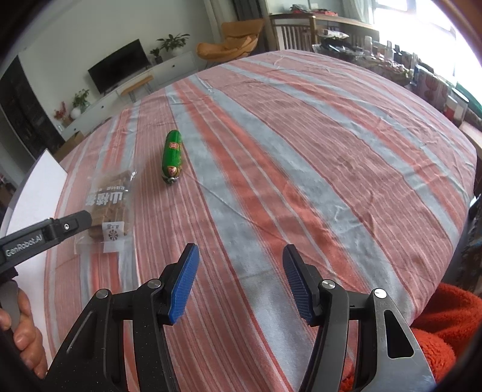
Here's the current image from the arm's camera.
> The sausage at pixel (172, 157) width? [millimeters] Digits only.
24
